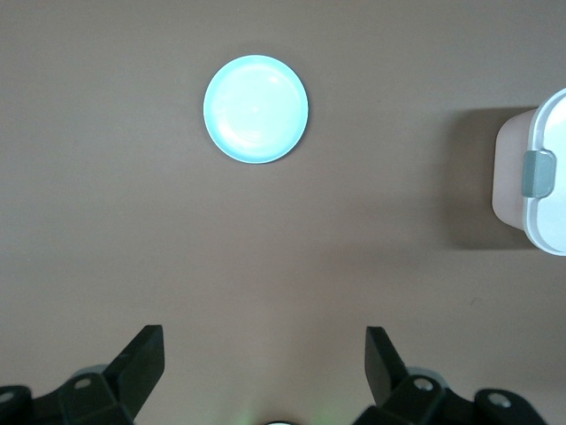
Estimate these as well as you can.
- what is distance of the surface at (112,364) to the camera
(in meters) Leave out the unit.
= 0.117
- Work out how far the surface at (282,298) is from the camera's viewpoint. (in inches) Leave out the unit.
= 26.5
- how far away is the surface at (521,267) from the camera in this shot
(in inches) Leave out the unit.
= 25.5
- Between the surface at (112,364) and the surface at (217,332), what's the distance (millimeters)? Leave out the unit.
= 605
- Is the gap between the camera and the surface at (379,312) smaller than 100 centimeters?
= yes
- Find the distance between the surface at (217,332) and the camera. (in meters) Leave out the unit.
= 0.688
